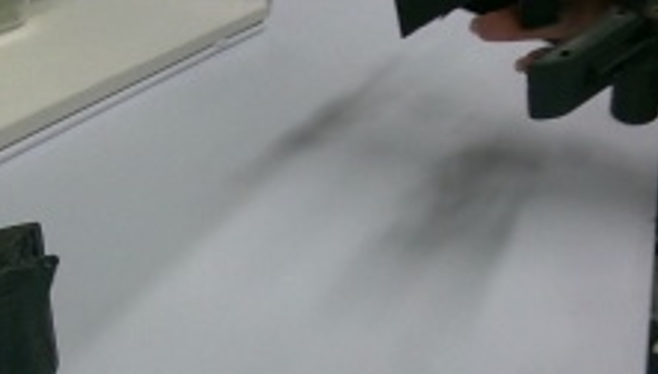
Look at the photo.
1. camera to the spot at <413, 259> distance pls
10.4in
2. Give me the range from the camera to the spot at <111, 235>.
9.1in
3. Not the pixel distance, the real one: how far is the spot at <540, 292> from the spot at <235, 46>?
8.8in
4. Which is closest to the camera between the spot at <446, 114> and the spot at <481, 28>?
The spot at <481, 28>
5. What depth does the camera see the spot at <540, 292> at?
10.6in
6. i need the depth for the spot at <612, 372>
9.4in
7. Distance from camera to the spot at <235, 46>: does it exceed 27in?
No
